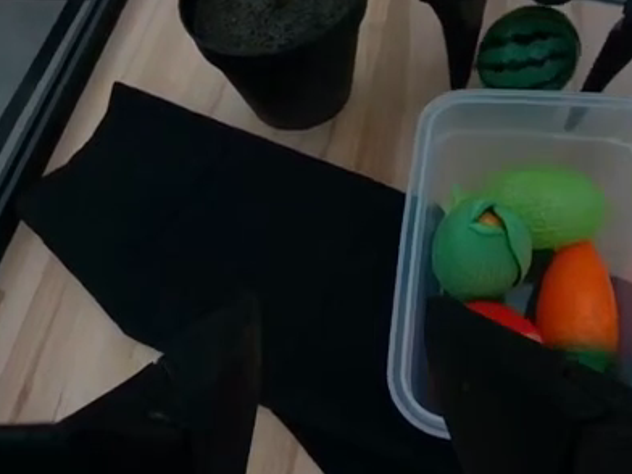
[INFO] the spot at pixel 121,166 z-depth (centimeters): 39.9
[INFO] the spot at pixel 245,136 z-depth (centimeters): 39.3
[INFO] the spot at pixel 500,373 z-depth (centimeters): 7.6
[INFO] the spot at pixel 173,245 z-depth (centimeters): 36.5
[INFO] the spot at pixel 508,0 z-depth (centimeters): 42.3
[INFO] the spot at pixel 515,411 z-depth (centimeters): 7.3
